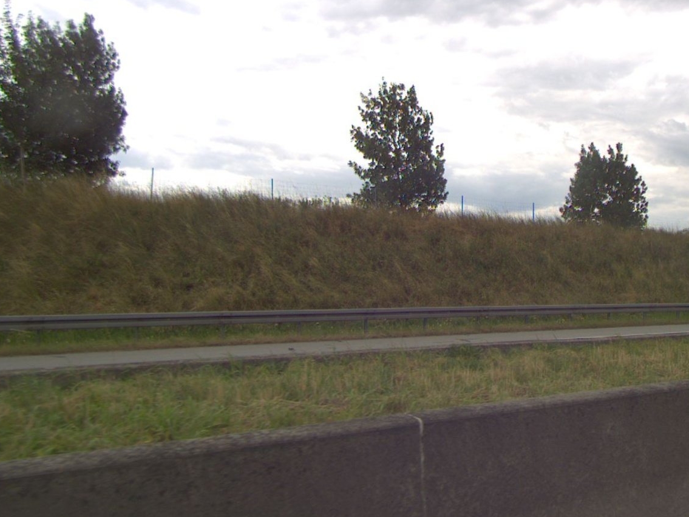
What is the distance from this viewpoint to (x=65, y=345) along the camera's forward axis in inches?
534

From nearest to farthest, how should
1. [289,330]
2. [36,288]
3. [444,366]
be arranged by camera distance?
1. [444,366]
2. [289,330]
3. [36,288]

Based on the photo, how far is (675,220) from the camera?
38.0 meters

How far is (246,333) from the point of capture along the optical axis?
50.9ft

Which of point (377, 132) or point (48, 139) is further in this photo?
point (377, 132)

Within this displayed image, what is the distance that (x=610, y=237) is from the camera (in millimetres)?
32907

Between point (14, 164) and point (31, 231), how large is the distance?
302cm

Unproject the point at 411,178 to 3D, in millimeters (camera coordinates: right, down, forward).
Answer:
(3583, -4009, 30944)

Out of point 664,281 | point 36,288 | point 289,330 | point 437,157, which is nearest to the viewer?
point 289,330

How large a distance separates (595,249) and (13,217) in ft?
86.3

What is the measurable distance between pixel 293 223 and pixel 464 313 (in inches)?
311

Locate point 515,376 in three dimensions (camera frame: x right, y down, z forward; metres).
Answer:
(1.08, 0.72, 3.69)

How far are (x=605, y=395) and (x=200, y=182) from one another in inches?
937

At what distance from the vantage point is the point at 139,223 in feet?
72.8

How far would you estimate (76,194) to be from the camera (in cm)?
2264

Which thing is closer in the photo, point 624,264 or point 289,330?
point 289,330

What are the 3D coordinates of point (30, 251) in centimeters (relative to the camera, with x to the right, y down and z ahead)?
(-918, -19, 1888)

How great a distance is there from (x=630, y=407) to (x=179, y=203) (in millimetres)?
22288

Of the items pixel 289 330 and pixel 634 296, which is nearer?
pixel 289 330

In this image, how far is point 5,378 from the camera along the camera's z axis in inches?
366

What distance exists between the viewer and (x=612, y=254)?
30.9 metres

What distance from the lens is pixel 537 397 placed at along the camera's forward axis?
9.08ft

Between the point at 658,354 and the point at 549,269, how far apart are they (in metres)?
24.2
